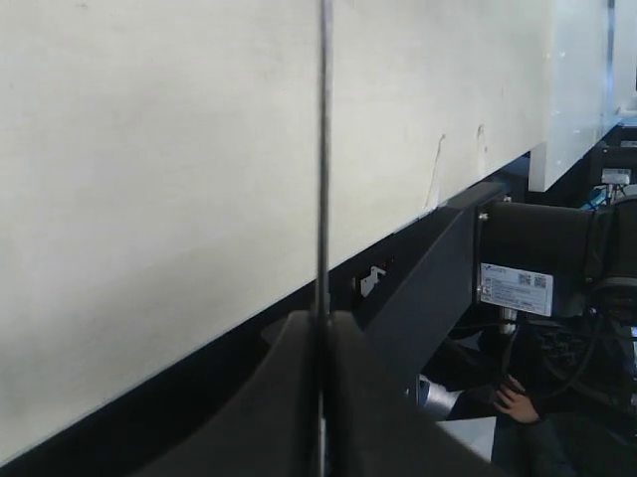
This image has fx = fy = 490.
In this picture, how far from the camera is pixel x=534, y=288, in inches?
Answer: 16.6
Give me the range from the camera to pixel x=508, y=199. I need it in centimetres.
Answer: 48.0
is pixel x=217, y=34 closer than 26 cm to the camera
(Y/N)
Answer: Y
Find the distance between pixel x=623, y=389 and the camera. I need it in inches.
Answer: 53.1
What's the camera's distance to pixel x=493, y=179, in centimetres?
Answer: 60.3
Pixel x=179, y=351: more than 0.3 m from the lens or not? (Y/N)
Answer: N
